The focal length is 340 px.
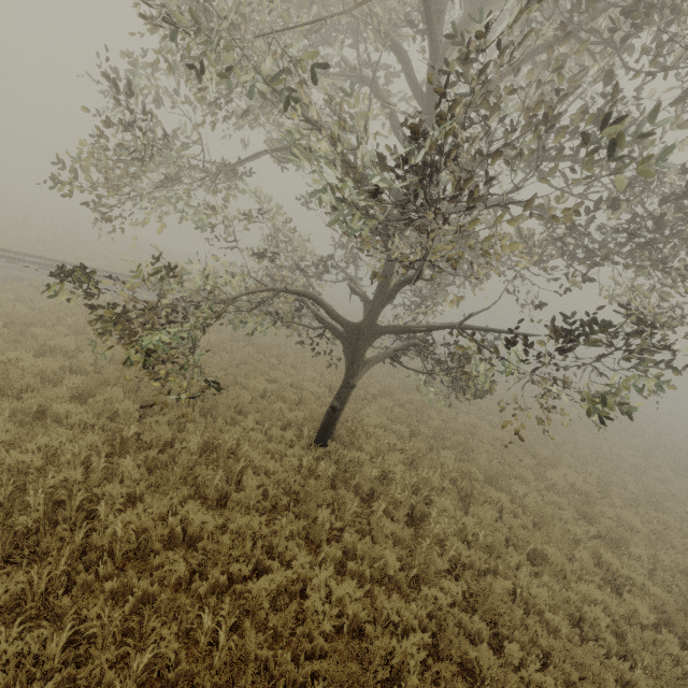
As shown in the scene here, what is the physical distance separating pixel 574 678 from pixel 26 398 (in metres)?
11.4

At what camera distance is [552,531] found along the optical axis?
28.6 ft

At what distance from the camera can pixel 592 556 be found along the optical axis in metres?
8.62

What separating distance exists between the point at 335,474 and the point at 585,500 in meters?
8.93

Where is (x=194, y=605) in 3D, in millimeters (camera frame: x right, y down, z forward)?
(-2137, 3730, 4902)

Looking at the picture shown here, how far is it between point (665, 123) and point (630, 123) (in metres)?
4.48

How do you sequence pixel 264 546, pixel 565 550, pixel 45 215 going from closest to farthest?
pixel 264 546
pixel 565 550
pixel 45 215

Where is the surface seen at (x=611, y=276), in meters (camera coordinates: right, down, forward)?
(5.91, -1.49, 7.61)

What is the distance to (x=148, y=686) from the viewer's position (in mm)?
3936

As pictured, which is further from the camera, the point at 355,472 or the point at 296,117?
the point at 355,472

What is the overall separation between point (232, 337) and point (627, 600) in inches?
629

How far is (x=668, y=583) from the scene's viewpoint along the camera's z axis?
868 cm

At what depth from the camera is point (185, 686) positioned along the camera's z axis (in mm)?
3984

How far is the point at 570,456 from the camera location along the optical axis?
49.7ft

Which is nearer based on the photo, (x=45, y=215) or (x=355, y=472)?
(x=355, y=472)

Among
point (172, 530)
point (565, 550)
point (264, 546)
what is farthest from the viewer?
point (565, 550)

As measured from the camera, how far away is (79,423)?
7.36 m

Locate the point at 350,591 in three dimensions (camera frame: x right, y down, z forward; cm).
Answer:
(11, 388, 539)

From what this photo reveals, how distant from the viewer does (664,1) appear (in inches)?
166

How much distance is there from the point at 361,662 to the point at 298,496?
121 inches

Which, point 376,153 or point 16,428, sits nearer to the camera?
point 376,153

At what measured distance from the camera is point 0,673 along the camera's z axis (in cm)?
349
